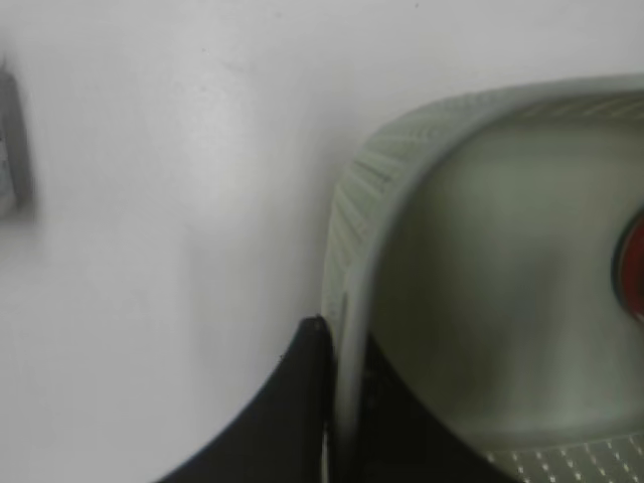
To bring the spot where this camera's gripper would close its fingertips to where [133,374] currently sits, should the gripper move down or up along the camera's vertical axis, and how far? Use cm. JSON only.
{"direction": "down", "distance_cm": 3.7}

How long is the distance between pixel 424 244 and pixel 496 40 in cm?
9.0

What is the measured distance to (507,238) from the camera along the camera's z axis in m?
0.189

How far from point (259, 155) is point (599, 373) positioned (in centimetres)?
17.1

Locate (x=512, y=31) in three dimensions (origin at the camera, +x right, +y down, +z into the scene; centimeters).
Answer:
(7.6, -7.8, 20.0)

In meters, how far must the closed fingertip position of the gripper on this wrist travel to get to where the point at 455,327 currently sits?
0.088

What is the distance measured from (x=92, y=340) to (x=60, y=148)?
0.279 feet

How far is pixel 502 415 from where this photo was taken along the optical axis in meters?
0.206

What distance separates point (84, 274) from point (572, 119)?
206mm

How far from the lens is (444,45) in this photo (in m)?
0.201

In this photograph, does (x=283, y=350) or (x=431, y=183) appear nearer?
(x=431, y=183)

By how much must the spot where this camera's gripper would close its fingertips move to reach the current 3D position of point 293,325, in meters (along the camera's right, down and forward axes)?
(-0.016, 0.015, 0.110)

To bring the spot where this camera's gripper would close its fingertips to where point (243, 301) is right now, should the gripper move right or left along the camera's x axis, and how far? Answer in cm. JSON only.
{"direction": "left", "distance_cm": 3.8}

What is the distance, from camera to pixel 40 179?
0.201 meters

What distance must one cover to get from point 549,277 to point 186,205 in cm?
15.2

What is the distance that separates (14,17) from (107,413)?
0.560ft

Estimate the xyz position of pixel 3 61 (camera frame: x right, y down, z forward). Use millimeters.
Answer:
(-119, -61, 187)

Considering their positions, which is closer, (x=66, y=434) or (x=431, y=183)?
(x=431, y=183)

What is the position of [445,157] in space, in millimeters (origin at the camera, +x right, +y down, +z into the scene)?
(44, -24, 177)

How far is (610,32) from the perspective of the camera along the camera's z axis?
0.670ft

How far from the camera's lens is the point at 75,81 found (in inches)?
7.56

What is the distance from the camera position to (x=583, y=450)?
0.210 meters

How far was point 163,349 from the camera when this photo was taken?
226mm

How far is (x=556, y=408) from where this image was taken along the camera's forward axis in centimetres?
21.1
